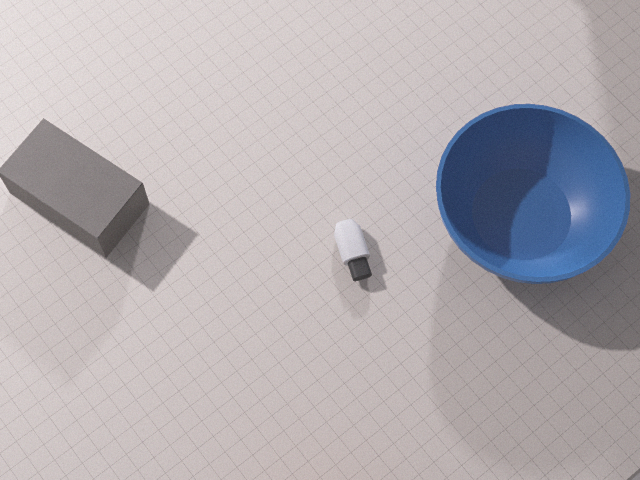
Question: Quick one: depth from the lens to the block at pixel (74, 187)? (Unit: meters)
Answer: That's 0.681 m.

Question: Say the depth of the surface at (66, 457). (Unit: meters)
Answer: The camera is 0.654 m from the surface at (66, 457).

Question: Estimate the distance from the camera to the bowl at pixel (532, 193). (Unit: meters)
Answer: About 0.717 m from the camera.

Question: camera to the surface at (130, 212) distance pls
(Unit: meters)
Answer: 0.692 m or so.

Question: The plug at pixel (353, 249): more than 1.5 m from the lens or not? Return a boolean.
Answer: False

